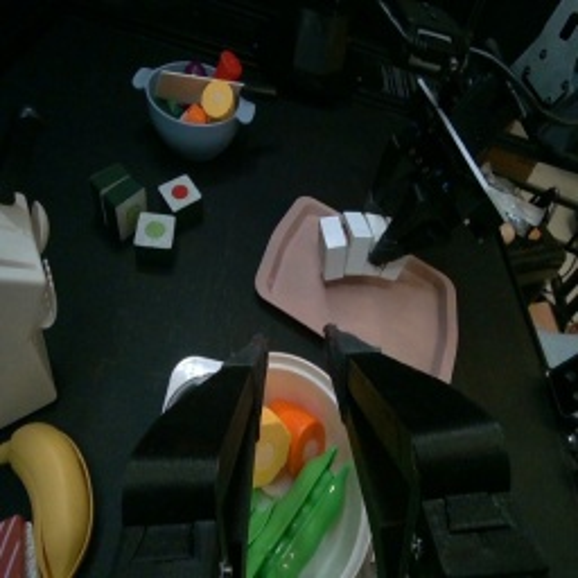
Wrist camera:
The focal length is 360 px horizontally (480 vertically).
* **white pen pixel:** no white pen in view
* **depth reading for the spot at x=84, y=439:** 0.302 m
* **distance camera to the spot at x=299, y=459:** 0.288 m
